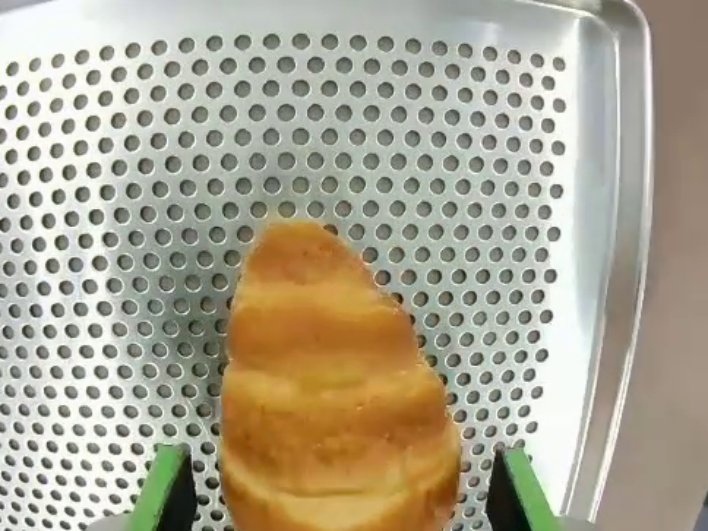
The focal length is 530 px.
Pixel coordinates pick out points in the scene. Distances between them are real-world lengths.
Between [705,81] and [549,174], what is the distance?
8.5 cm

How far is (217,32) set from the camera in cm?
13.8

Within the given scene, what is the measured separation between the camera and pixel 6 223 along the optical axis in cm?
14.0

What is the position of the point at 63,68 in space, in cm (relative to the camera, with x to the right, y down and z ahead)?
(-8.5, -6.0, 13.4)

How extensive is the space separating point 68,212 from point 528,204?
0.14 m

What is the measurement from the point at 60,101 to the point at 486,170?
130 millimetres

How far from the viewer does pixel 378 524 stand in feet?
0.39

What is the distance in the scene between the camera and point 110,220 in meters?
0.14

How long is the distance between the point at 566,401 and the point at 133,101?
17.4cm

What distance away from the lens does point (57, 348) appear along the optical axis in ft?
0.48

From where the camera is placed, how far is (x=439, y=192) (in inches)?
6.19

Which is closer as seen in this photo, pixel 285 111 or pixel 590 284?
pixel 285 111

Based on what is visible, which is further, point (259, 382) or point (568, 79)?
point (568, 79)

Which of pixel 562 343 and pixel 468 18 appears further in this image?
pixel 562 343

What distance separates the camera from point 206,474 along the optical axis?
6.41 inches

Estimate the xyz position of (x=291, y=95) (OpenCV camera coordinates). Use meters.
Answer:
(-0.017, -0.048, 0.145)

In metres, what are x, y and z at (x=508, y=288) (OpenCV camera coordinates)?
(0.049, 0.007, 0.165)

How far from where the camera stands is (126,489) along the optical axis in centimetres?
16.0

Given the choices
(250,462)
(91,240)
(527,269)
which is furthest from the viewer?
(527,269)

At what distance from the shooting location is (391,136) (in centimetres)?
15.2

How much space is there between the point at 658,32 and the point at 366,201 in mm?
127

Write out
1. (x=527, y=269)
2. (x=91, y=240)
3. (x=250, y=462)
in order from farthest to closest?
(x=527, y=269) → (x=91, y=240) → (x=250, y=462)

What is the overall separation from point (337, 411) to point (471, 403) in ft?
0.22
